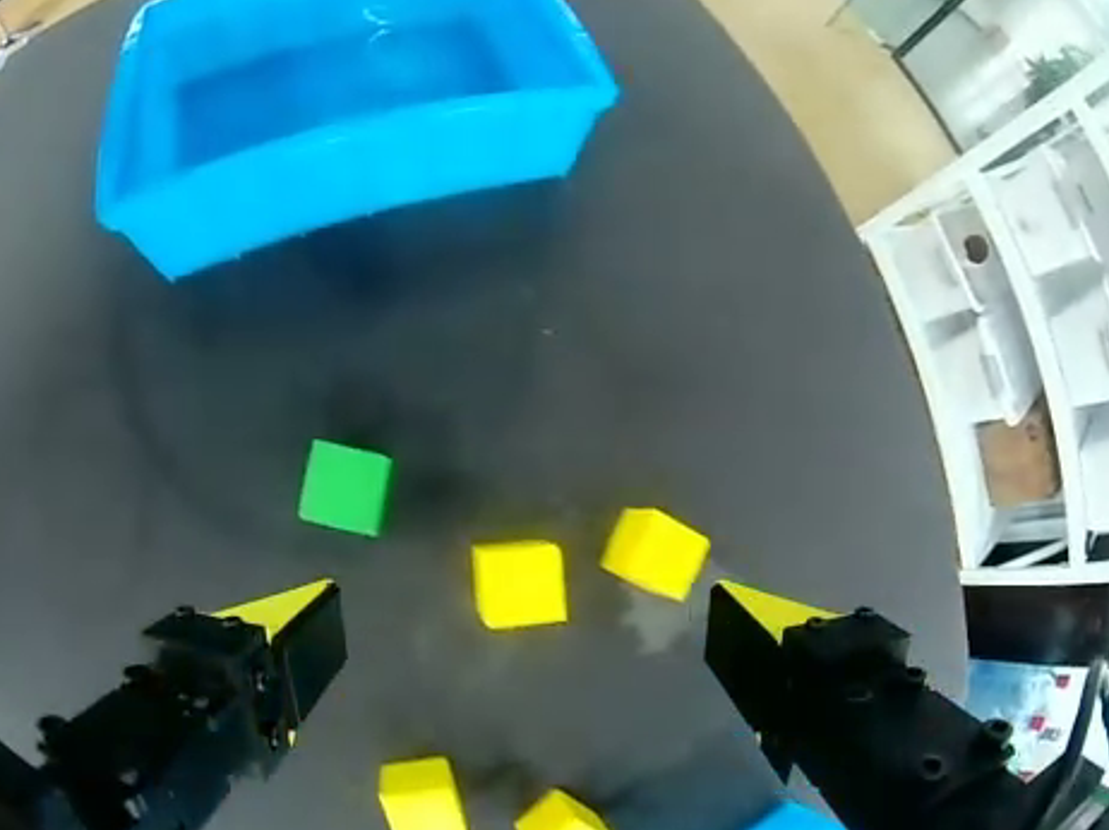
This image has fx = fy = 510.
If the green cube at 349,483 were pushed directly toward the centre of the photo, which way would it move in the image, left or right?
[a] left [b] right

b

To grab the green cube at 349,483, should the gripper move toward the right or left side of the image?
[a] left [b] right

a

